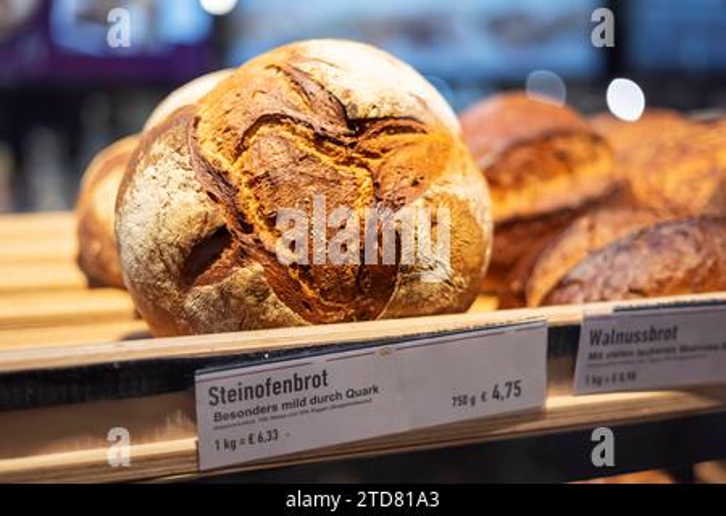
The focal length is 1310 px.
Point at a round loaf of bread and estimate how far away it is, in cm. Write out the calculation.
Position in the image: (304, 173)
Opposite edges: (116, 234), (475, 166)
Apparent size = sqrt((475 - 116)^2 + (234 - 166)^2) = 365 px
Actual size ≈ 20.3 cm
Distance = focal length * actual size / apparent size = 1310 * 20.3 / 365 = 72.9 cm
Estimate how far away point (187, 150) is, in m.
0.729
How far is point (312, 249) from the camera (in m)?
0.717
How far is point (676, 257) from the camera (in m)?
0.809
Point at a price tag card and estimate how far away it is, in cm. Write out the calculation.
Position in the image: (367, 392)
Opposite edges: (199, 424), (544, 360)
Apparent size = sqrt((544 - 199)^2 + (424 - 360)^2) = 351 px
Actual size ≈ 18.8 cm
Distance = focal length * actual size / apparent size = 1310 * 18.8 / 351 = 70.2 cm
